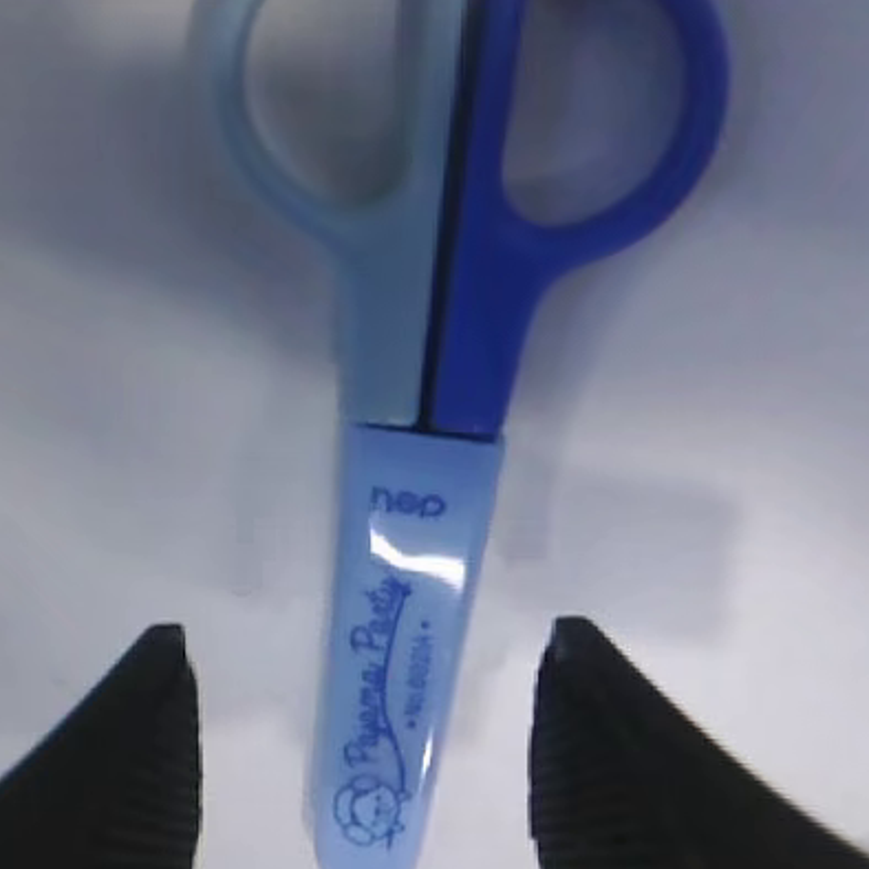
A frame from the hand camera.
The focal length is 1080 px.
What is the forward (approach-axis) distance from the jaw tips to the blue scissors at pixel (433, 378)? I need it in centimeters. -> 1.5
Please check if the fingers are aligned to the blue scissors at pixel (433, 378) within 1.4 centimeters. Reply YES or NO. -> NO.
